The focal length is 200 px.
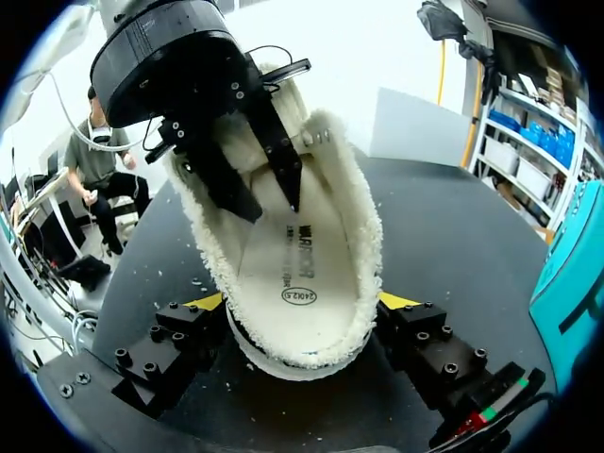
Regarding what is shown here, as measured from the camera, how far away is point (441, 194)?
9.99 inches

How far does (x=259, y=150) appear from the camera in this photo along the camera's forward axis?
0.464ft

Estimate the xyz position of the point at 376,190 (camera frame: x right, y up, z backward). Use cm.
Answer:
(9.6, 4.4, -24.7)

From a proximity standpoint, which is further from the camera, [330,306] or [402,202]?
[402,202]

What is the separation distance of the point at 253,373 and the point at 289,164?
0.447ft

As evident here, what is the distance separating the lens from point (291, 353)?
69mm

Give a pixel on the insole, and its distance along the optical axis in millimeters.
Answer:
[284, 273], 111 millimeters

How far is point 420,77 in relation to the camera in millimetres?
1150

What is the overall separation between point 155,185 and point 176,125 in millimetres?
1884

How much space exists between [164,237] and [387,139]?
39.1cm

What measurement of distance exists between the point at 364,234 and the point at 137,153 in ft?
6.488

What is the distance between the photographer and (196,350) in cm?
6.1

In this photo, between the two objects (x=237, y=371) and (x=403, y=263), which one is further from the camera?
(x=403, y=263)

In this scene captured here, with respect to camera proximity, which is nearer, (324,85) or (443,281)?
(443,281)

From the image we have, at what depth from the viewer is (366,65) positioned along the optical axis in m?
1.119

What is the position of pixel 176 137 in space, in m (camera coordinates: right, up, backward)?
(-0.084, 0.058, -0.105)

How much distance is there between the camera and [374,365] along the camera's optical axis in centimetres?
8.6

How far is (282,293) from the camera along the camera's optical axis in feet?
0.324
